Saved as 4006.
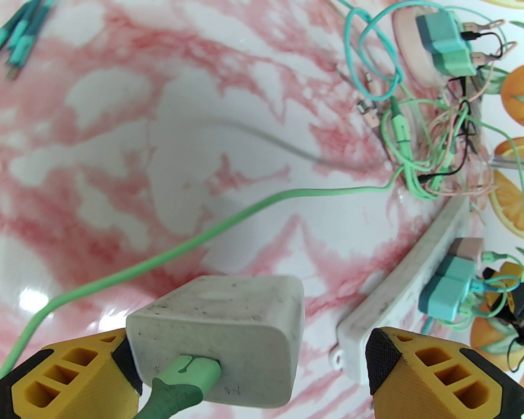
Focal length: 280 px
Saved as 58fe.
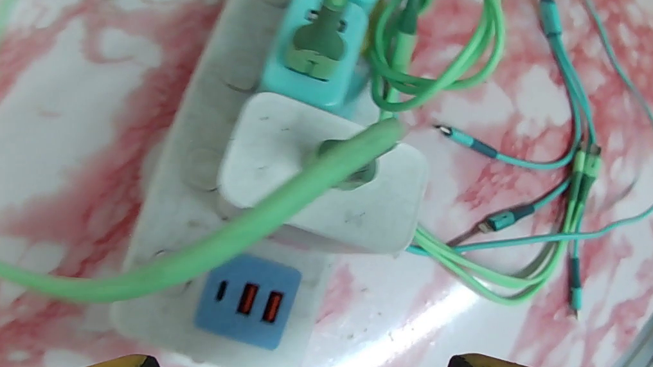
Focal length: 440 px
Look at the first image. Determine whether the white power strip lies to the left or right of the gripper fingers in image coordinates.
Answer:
Right.
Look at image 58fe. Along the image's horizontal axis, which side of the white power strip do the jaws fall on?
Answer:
Right.
